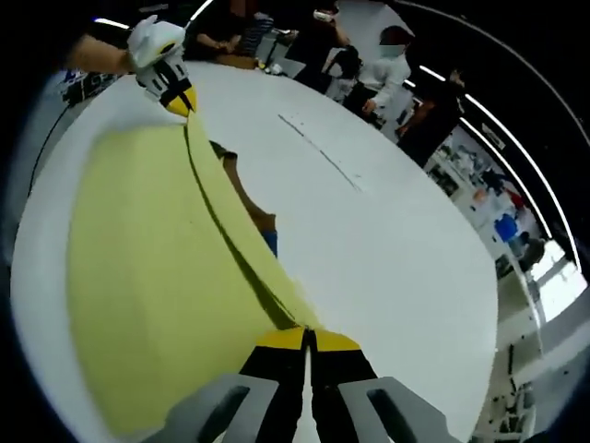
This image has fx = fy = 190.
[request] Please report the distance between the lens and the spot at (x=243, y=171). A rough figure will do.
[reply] The spot at (x=243, y=171) sits about 22 cm away.
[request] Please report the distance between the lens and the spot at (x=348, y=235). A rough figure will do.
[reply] The spot at (x=348, y=235) sits about 21 cm away.
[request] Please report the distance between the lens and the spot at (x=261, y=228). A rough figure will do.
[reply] The spot at (x=261, y=228) sits about 17 cm away.
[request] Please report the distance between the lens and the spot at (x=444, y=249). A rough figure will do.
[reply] The spot at (x=444, y=249) sits about 29 cm away.
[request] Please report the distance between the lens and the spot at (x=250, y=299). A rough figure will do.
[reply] The spot at (x=250, y=299) sits about 13 cm away.
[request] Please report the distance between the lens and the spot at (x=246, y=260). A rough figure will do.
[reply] The spot at (x=246, y=260) sits about 14 cm away.
